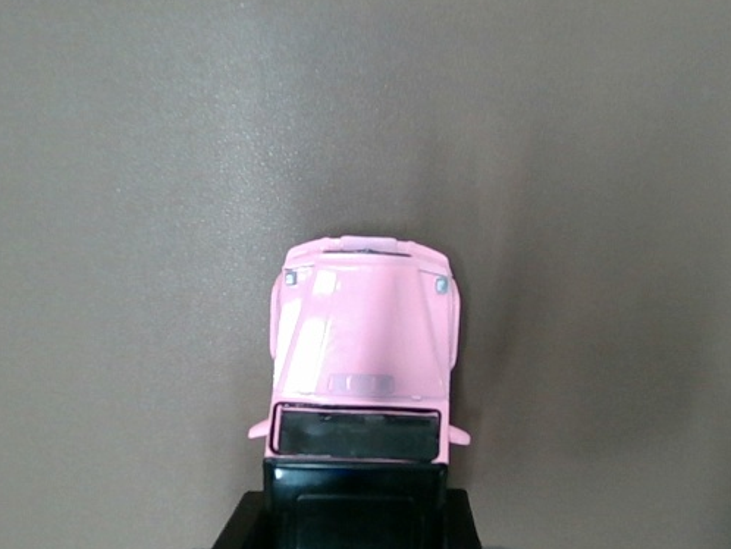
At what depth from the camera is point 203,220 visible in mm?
177

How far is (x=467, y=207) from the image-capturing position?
174 millimetres

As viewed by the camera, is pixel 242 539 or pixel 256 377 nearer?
pixel 242 539

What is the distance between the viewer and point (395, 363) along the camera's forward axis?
0.445 feet

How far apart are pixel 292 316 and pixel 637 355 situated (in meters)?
0.111

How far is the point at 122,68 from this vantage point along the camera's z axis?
17.4cm

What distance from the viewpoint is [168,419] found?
18.3cm

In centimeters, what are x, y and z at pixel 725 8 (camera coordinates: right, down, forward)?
(10.7, -7.9, 16.8)

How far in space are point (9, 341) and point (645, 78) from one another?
21.3cm

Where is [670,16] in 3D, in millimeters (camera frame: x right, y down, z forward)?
(91, -77, 168)

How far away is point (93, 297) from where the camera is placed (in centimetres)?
18.0

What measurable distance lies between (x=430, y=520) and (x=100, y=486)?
11.8cm

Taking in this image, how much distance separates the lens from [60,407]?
0.184 metres

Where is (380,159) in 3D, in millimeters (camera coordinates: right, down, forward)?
(5, -35, 174)

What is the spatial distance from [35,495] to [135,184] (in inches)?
4.24

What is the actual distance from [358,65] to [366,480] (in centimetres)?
11.8

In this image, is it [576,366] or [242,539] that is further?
[576,366]

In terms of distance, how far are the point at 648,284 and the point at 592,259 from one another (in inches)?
0.78

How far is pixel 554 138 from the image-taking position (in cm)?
17.2

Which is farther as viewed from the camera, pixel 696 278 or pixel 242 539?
pixel 696 278

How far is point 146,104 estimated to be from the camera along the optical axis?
175 mm
